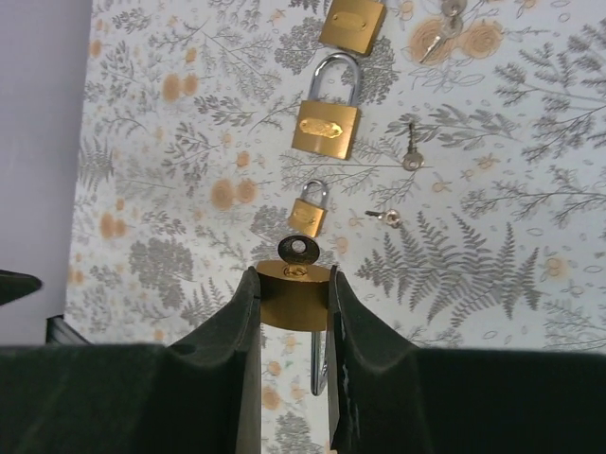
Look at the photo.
For this photo, is pixel <454, 325> or pixel <311, 271> closer to the camera? Answer: That would be pixel <311, 271>.
Okay, pixel <72, 34> versus pixel <545, 113>: which one's closer to the camera? Answer: Pixel <545, 113>.
How much more distant than pixel <388, 43> is pixel <135, 325>, in inches? Round it. Answer: Roughly 10 inches.
Pixel <546, 199> from pixel <311, 271>, distance, in inches? Round it. Answer: Just about 9 inches.
I'm checking: pixel <546, 199> further than 19 inches from the camera? Answer yes or no. Answer: no
Estimate the true distance between pixel <545, 113> and pixel <72, 34>. [inches] Round it. Answer: approx 30 inches
